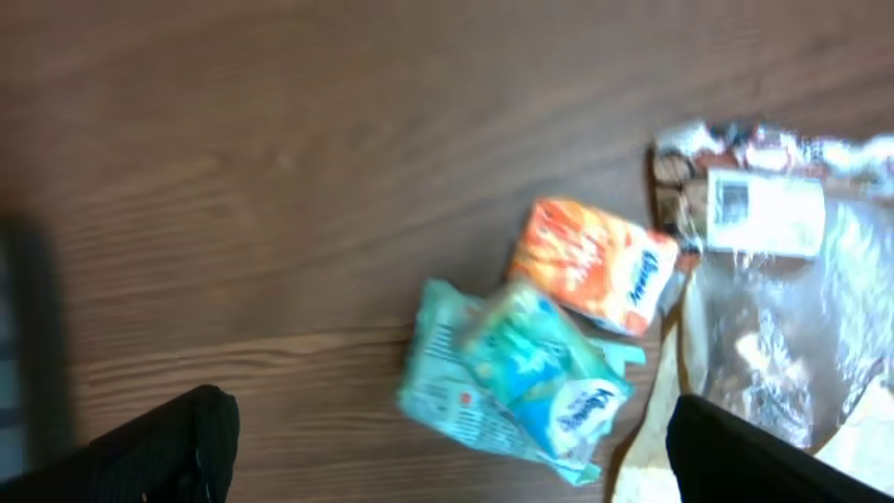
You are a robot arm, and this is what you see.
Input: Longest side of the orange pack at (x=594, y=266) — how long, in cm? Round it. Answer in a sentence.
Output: At its longest, the orange pack at (x=594, y=266) measures roughly 8 cm.
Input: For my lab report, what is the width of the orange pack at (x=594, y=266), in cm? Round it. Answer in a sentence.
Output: In reality, the orange pack at (x=594, y=266) is 5 cm wide.
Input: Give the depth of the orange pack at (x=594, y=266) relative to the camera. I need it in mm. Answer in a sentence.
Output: From where the picture was taken, the orange pack at (x=594, y=266) is about 234 mm away.
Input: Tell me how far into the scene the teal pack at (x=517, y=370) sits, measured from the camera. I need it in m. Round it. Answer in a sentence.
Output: The depth of the teal pack at (x=517, y=370) is 0.21 m.
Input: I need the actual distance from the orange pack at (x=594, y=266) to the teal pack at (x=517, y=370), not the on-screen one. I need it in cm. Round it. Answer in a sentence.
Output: The distance separating the orange pack at (x=594, y=266) and the teal pack at (x=517, y=370) is roughly 7 cm.
